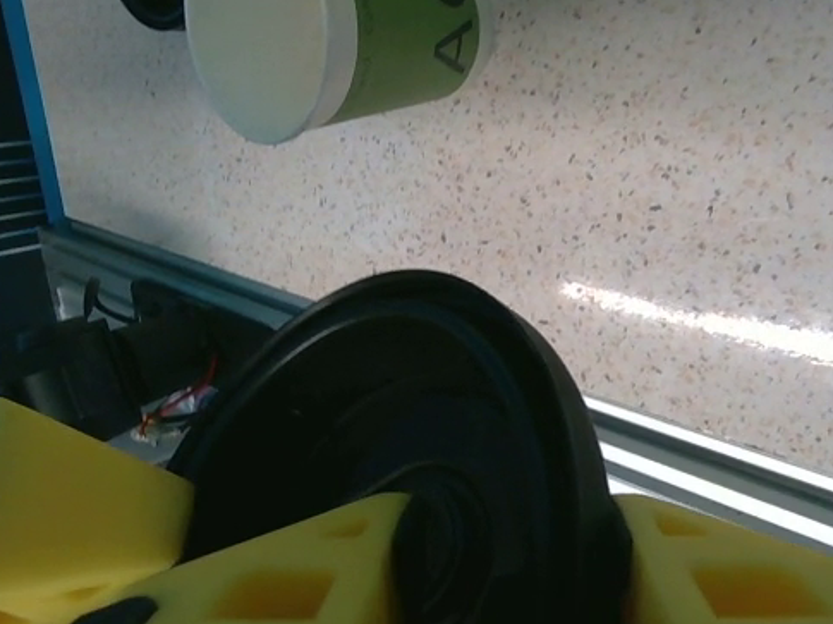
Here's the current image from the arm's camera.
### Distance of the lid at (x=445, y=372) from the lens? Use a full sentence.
The distance between the lens and the lid at (x=445, y=372) is 0.119 m.

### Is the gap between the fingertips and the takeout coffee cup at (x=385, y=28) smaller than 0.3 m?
Yep.

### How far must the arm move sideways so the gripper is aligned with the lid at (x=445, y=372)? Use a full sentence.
Seen from the wrist camera, the lid at (x=445, y=372) is offset from the fingertips by 0.011 m to the left.

